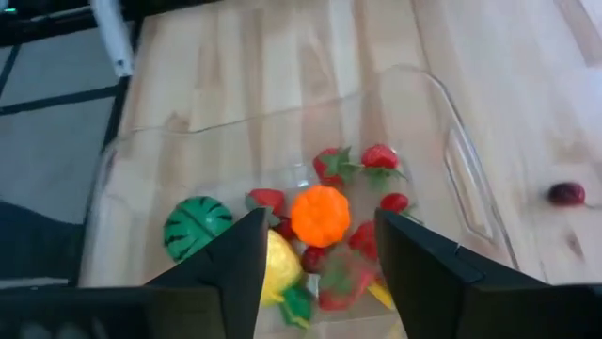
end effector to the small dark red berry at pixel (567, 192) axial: 4.7 in.
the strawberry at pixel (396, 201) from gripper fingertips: 6.6 in.
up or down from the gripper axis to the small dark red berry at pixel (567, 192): Down.
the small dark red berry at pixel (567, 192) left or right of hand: Right.
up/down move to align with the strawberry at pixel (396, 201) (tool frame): 2.5 in down.
